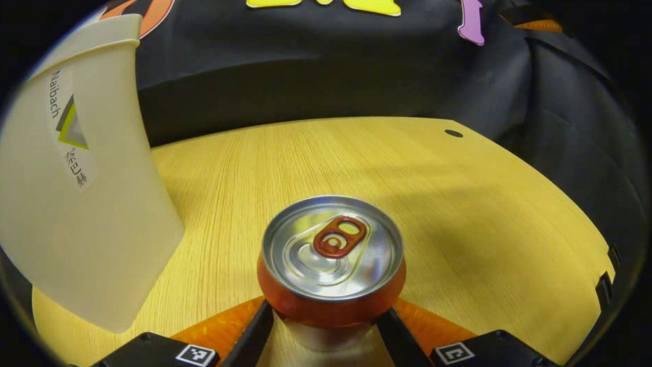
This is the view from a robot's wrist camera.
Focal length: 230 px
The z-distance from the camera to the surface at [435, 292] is 15.5 cm.
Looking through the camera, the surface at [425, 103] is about 54.2 cm away.
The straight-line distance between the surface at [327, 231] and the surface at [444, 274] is 16.2 cm.
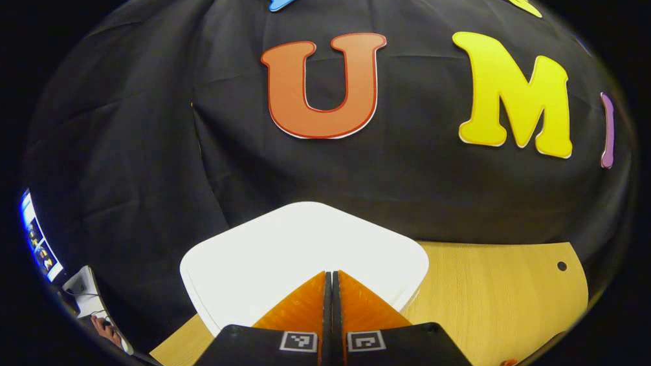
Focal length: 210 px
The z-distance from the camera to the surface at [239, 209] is 64.0 cm.
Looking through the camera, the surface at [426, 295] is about 35.3 cm away.
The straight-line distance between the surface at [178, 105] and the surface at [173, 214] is 40.2 cm.
